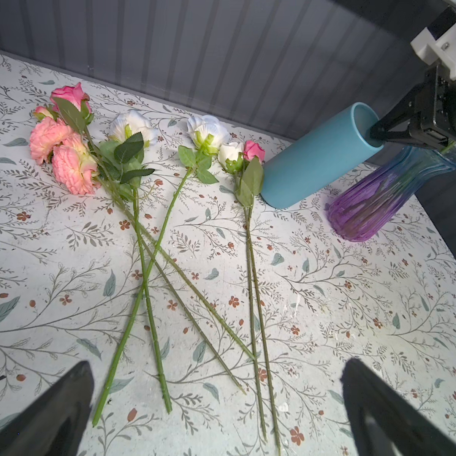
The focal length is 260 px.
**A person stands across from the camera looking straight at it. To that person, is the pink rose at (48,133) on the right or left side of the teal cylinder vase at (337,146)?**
right

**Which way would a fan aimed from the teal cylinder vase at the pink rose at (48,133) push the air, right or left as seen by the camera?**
left

